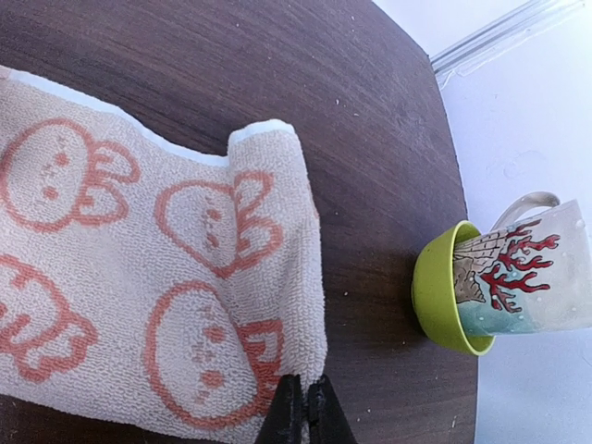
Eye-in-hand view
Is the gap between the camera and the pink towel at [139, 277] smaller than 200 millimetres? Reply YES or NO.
YES
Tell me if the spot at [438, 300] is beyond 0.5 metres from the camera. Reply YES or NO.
NO
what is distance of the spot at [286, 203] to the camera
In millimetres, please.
The spot at [286, 203] lies at roughly 115 millimetres from the camera.
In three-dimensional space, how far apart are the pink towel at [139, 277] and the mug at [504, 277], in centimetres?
The distance separating the pink towel at [139, 277] and the mug at [504, 277] is roughly 20.8 centimetres.
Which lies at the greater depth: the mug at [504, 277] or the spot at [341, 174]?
Of the two, the mug at [504, 277] and the spot at [341, 174], the farther is the spot at [341, 174].
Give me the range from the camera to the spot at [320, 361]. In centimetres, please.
In this image, the depth of the spot at [320, 361] is roughly 8.8 centimetres.
